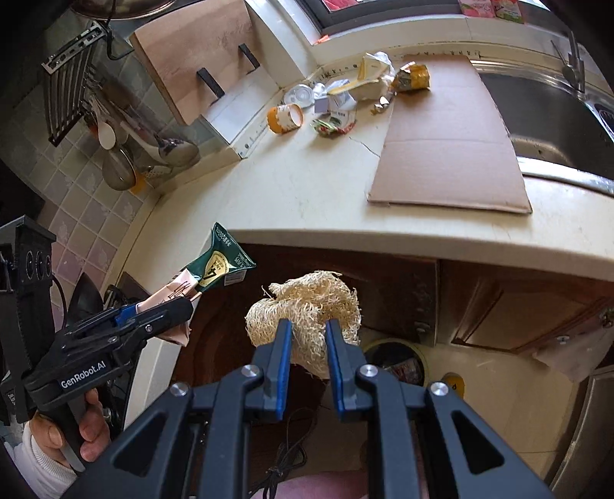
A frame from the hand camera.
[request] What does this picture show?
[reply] It shows a kitchen seen from above a gripper holding a tan, fibrous bundle, with a second hand-held gripper holding a crumpled green packet, and a counter with a sink, a flat piece of cardboard and some litter on it.
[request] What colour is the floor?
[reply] The floor is beige.
[request] Next, the distance between the surface at <387, 215> and the bin at pixel <399, 361>. Use inches. Leave out the unit.
[reply] 27.2
[request] What distance is the surface at <202, 135> from the camera at in inches? Leave out the unit.
[reply] 16.7
[request] What's the depth to the tan loofah sponge at pixel <307, 311> in inches? Leave out the unit.
[reply] 4.9
[request] Does the surface at <487, 256> lie beyond 10 in of the camera? (Y/N)
[reply] N
